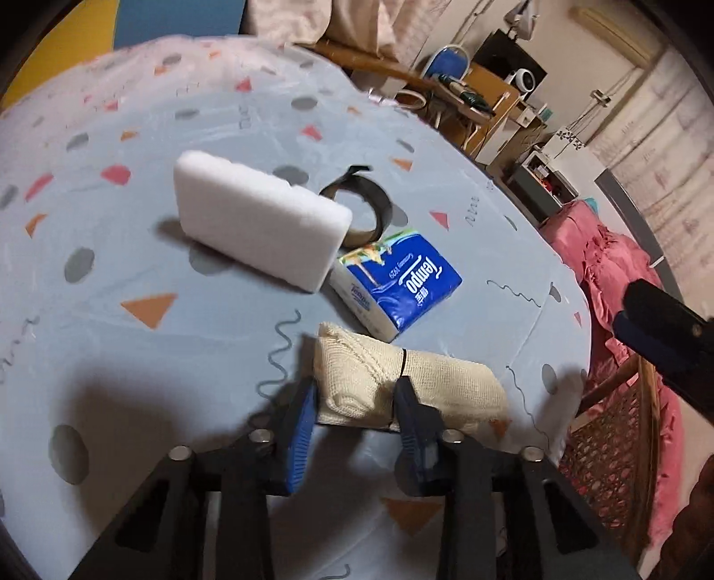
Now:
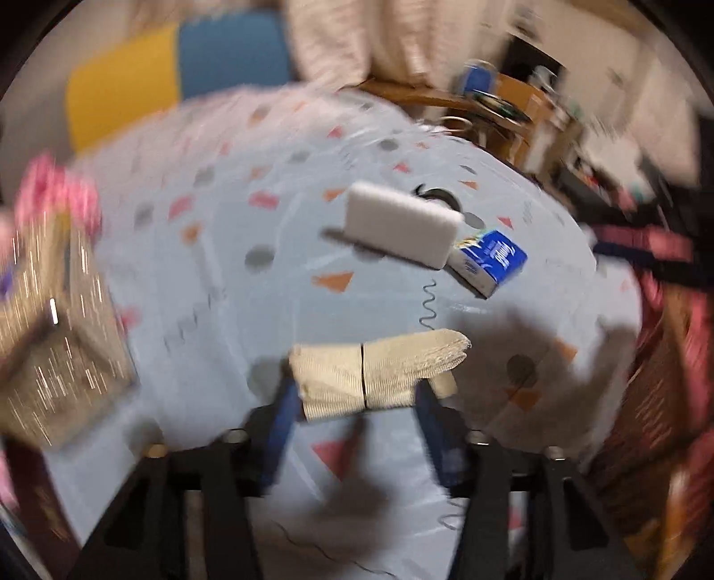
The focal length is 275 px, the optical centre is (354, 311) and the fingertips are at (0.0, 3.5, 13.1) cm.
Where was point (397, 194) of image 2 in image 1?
[248, 171]
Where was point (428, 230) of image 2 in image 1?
[288, 231]
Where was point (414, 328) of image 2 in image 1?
[244, 399]
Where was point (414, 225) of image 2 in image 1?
[267, 223]
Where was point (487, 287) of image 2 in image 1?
[385, 333]
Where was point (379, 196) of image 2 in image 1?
[211, 174]
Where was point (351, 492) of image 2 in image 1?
out of view
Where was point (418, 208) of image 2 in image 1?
[272, 195]
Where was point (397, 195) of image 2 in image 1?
[245, 173]
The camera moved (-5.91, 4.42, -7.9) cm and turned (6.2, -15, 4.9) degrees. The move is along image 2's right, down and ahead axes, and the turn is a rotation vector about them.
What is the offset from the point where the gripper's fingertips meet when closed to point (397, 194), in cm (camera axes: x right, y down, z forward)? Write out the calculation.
Match in image 1: (248, 171)
Lens distortion: too large to triangulate
Depth ≈ 20.3 cm
Right of the camera ≈ 3.4 cm
Down from the camera ≈ -9.4 cm
Offset = (right, down, depth) - fingertips = (3.4, -9.4, 20.3) - (0.0, 3.5, 13.1) = (3.4, -12.9, 7.2) cm
Is that point where the fingertips would close? no
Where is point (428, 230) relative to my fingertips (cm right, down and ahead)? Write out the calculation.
Match in image 1: (288, 231)
Lens distortion: too large to triangulate
Depth ≈ 20.3 cm
Right of the camera ≈ 5.7 cm
Down from the camera ≈ -6.4 cm
Offset = (right, down, depth) - fingertips = (5.7, -6.4, 20.3) - (0.0, 3.5, 13.1) = (5.7, -9.9, 7.2) cm
Is that point where the fingertips would close? no
